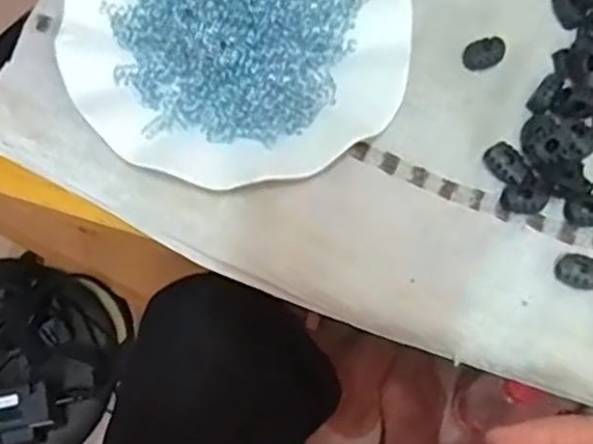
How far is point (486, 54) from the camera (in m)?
0.382
